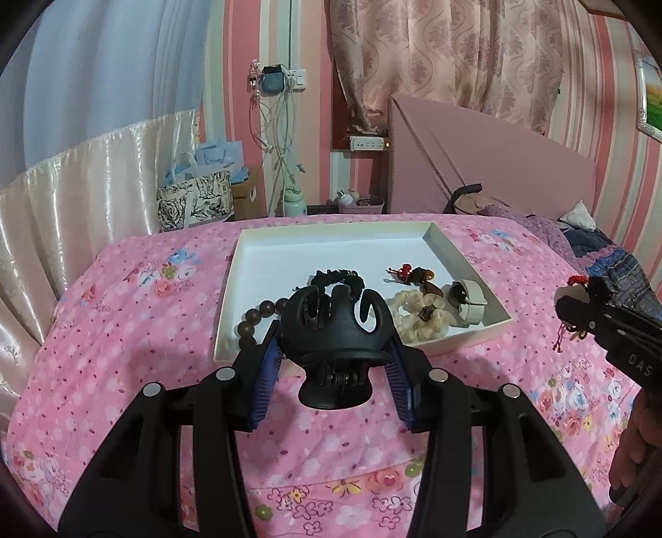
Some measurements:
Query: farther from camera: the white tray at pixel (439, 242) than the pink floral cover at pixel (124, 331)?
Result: yes
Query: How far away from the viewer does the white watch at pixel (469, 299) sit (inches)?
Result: 10.1 inches
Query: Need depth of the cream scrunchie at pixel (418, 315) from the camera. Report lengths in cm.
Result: 27.6 centimeters
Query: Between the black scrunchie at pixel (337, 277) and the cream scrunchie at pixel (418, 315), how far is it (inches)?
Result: 4.3 inches
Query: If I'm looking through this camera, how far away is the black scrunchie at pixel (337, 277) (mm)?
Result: 322 millimeters
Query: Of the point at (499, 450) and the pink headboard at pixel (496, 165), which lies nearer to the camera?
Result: the point at (499, 450)
